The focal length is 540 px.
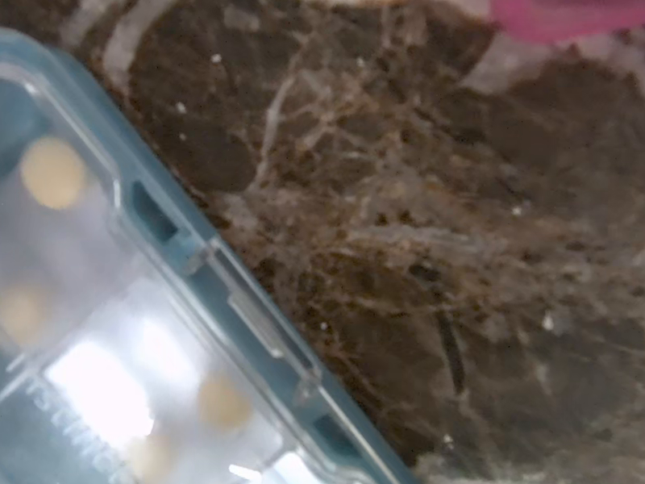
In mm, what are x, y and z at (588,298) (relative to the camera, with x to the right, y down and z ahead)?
(47, 9, 99)

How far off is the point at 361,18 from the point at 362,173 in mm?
24

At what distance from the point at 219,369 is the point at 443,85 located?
61 millimetres

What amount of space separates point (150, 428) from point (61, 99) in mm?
60

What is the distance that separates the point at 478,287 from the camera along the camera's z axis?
10.0 cm

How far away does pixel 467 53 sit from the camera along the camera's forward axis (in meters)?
0.089

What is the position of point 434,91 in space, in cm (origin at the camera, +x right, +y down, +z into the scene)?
(1.8, -2.3, 9.1)

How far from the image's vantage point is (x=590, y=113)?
0.297ft

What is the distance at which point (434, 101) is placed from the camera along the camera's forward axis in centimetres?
9.2

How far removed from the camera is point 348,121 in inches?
3.70

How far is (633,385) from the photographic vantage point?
4.04 inches

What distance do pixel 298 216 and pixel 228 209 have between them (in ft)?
0.043

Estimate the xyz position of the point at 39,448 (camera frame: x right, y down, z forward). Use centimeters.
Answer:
(-5.7, 3.9, 10.6)

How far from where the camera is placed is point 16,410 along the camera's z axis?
0.341ft

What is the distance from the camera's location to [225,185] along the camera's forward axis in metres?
0.099

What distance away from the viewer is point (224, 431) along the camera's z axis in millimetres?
102

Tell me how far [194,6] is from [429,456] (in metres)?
0.091

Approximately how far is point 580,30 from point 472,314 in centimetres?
4.7
